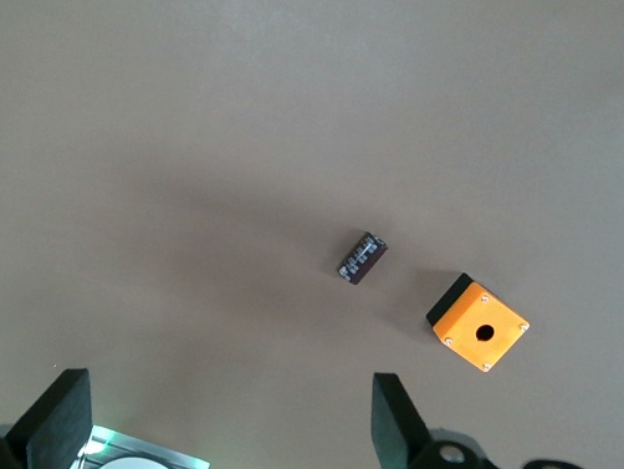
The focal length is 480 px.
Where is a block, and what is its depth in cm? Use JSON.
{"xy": [472, 322], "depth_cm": 54.7}
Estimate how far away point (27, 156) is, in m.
0.583
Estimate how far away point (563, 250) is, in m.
0.589
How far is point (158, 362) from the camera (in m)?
0.642
